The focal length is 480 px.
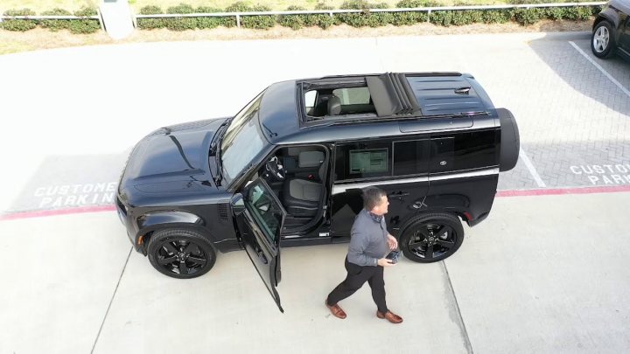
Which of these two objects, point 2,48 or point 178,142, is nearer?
point 178,142

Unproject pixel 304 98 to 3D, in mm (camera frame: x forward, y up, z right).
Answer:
(5836, 959, -123)

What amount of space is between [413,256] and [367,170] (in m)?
1.44

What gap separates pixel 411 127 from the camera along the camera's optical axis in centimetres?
521

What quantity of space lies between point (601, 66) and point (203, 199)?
9730 millimetres

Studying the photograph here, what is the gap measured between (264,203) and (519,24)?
10.5 meters

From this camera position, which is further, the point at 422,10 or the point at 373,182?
the point at 422,10

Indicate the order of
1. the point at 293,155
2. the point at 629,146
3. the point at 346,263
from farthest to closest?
the point at 629,146 > the point at 293,155 > the point at 346,263

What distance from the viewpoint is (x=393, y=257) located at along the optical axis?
4.92 m

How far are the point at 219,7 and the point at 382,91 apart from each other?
30.3ft

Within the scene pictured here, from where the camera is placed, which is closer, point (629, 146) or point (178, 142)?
point (178, 142)

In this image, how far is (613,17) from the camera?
10.3 metres

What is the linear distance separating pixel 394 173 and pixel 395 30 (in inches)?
331

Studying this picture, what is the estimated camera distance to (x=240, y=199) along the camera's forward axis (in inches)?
209

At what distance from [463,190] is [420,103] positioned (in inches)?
44.7

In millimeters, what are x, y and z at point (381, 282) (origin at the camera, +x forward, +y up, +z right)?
(5105, -1128, 713)

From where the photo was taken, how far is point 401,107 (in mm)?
5395

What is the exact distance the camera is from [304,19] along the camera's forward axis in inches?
505

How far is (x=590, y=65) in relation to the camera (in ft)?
35.6

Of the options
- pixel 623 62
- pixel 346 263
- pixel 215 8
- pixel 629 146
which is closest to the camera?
pixel 346 263

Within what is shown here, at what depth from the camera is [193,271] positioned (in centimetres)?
597

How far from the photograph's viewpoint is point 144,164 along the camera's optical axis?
5.98 meters

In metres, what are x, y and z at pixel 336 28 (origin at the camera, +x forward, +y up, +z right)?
(12.92, 4.01, 0.58)
